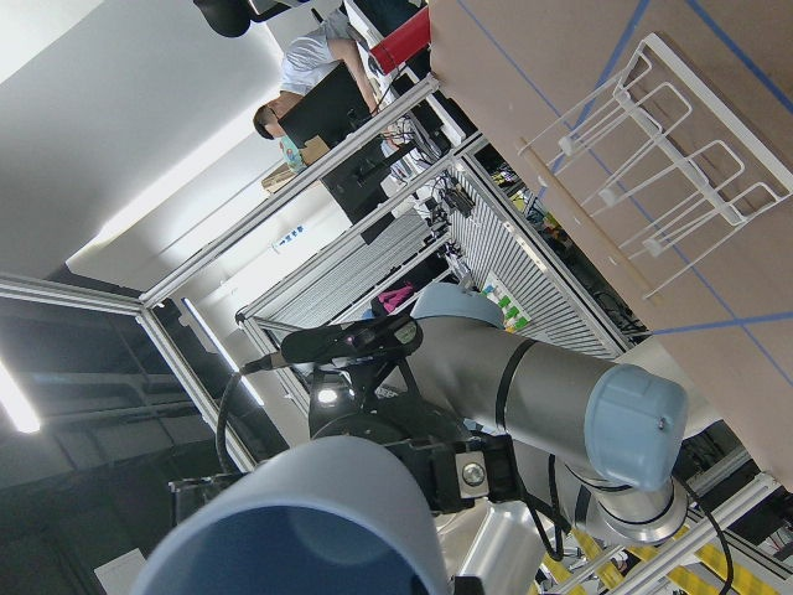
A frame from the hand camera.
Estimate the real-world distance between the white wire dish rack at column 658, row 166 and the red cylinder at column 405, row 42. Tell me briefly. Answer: Around 686 millimetres, point to point.
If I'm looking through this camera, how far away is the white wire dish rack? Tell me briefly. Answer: About 799 millimetres from the camera.
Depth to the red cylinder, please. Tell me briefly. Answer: Roughly 1257 millimetres from the viewpoint.
